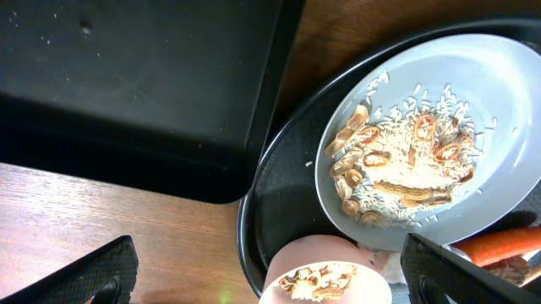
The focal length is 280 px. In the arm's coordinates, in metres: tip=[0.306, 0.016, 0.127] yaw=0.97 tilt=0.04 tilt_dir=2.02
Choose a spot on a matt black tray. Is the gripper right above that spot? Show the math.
Matt black tray: at (127, 84)
Spot straight below the gripper: (267, 136)
Error right in the picture ≈ -0.103 m
Error up in the picture ≈ 0.034 m
Picture right, in the arm's axes = (cos(yaw), sin(yaw)) = (cos(0.97), sin(0.97)) = (0.565, 0.825)
Picture up, in the arm's axes = (-sin(yaw), cos(yaw)) = (-0.825, 0.565)
Move = error right * picture right + error up * picture up = -0.103 * (0.565, 0.825) + 0.034 * (-0.825, 0.565) = (-0.086, -0.066) m
New position = tip + move = (0.306, 0.016) + (-0.086, -0.066) = (0.220, -0.050) m
Length of the move = sqrt((-0.086)^2 + (-0.066)^2) = 0.108 m
Lined up (within 0.02 m)? 0.108 >= 0.02, so no
